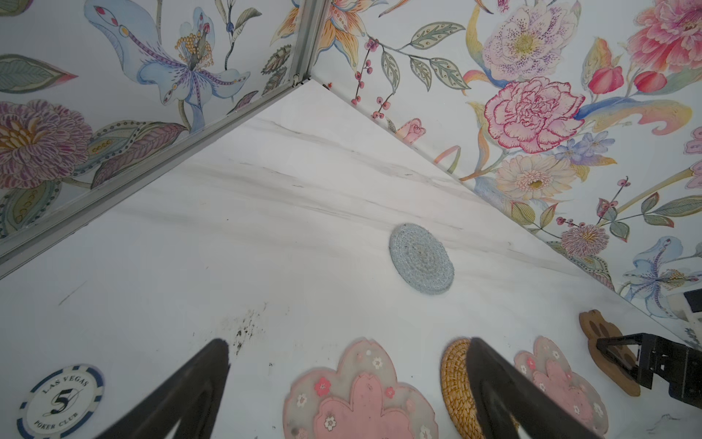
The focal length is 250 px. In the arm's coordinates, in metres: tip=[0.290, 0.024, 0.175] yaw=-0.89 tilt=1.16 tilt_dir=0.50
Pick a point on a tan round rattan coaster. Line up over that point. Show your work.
Tan round rattan coaster: at (459, 401)
Where the gripper would land: (273, 392)
Gap right in the image ≈ 0.203 m
Gap up in the image ≈ -0.006 m
Image right, in the arm's axes = (cos(yaw), sin(yaw)) = (cos(-0.89), sin(-0.89)) = (0.629, -0.777)
Image up, in the arm's axes = (-sin(yaw), cos(yaw)) = (0.777, 0.629)
Move = gap right × image right + gap up × image up = 0.203 × (0.629, -0.777) + (-0.006) × (0.777, 0.629) = (0.123, -0.162) m
Goal = tip + move = (0.290, 0.024) + (0.123, -0.162) = (0.413, -0.138) m
Distance to move = √(0.123² + (-0.162)²) = 0.203 m
Lined up before the move (within 0.02 m)? 0.203 ≥ 0.02, so no
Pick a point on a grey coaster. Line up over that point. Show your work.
Grey coaster: at (418, 252)
Where the gripper would land: (273, 392)
Gap right in the image ≈ 0.185 m
Gap up in the image ≈ 0.166 m
Image right, in the arm's axes = (cos(yaw), sin(yaw)) = (cos(-0.89), sin(-0.89)) = (0.629, -0.777)
Image up, in the arm's axes = (-sin(yaw), cos(yaw)) = (0.777, 0.629)
Move = gap right × image right + gap up × image up = 0.185 × (0.629, -0.777) + 0.166 × (0.777, 0.629) = (0.245, -0.039) m
Goal = tip + move = (0.290, 0.024) + (0.245, -0.039) = (0.535, -0.015) m
Distance to move = √(0.245² + (-0.039)²) = 0.248 m
Lined up before the move (within 0.02 m)? 0.248 ≥ 0.02, so no
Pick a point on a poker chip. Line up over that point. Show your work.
Poker chip: at (62, 401)
Where the gripper would land: (273, 392)
Gap right in the image ≈ -0.140 m
Gap up in the image ≈ -0.006 m
Image right, in the arm's axes = (cos(yaw), sin(yaw)) = (cos(-0.89), sin(-0.89)) = (0.629, -0.777)
Image up, in the arm's axes = (-sin(yaw), cos(yaw)) = (0.777, 0.629)
Move = gap right × image right + gap up × image up = -0.140 × (0.629, -0.777) + (-0.006) × (0.777, 0.629) = (-0.093, 0.105) m
Goal = tip + move = (0.290, 0.024) + (-0.093, 0.105) = (0.197, 0.129) m
Distance to move = √((-0.093)² + 0.105²) = 0.140 m
Lined up before the move (within 0.02 m)? 0.140 ≥ 0.02, so no
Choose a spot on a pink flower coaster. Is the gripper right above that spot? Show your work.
Pink flower coaster: at (544, 366)
Where the gripper would land: (273, 392)
Gap right in the image ≈ 0.375 m
Gap up in the image ≈ 0.032 m
Image right, in the arm's axes = (cos(yaw), sin(yaw)) = (cos(-0.89), sin(-0.89)) = (0.629, -0.777)
Image up, in the arm's axes = (-sin(yaw), cos(yaw)) = (0.777, 0.629)
Move = gap right × image right + gap up × image up = 0.375 × (0.629, -0.777) + 0.032 × (0.777, 0.629) = (0.261, -0.271) m
Goal = tip + move = (0.290, 0.024) + (0.261, -0.271) = (0.551, -0.247) m
Distance to move = √(0.261² + (-0.271)²) = 0.376 m
Lined up (within 0.02 m)? 0.376 ≥ 0.02, so no
